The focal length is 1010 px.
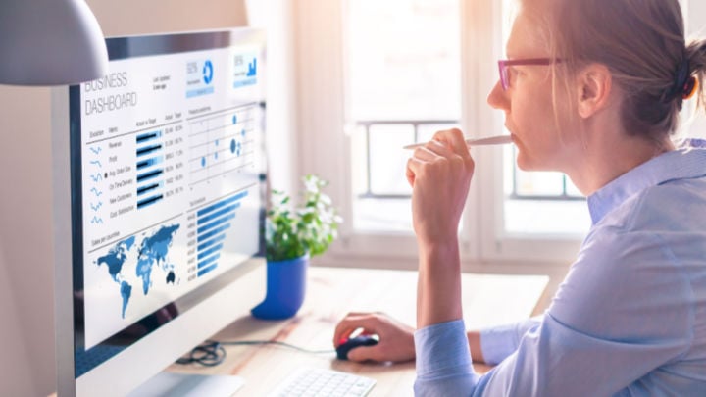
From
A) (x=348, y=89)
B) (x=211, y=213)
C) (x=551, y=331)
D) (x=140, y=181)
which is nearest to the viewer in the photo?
(x=551, y=331)

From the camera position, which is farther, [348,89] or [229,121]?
[348,89]

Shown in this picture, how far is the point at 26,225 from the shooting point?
5.49 ft

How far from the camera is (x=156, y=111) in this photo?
1.46 metres

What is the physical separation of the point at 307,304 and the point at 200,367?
0.41 m

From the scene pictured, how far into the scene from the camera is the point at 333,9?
10.5ft

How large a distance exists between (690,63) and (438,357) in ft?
1.65

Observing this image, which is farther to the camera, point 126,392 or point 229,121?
point 229,121

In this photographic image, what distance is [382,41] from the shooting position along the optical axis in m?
3.25

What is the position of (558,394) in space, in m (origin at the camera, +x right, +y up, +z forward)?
(0.24, -0.23, 1.19)

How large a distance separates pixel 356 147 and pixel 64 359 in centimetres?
209

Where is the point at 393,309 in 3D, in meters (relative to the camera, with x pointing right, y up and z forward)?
(0.08, -0.23, 2.05)

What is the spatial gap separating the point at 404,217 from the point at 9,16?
2416 mm

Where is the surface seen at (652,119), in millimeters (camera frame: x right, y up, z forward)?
(381, 101, 1279)

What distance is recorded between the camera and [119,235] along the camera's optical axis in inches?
54.6

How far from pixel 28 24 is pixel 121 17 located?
3.08 ft

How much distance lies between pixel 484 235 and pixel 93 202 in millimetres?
2035

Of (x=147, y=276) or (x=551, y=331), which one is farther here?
(x=147, y=276)

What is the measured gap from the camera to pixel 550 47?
129 centimetres

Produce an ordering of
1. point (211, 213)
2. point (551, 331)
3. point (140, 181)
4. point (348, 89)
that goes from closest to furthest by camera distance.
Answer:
point (551, 331), point (140, 181), point (211, 213), point (348, 89)

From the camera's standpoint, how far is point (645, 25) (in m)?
1.23

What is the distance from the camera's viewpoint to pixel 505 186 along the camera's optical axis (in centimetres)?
317

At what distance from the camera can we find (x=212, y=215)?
170 cm
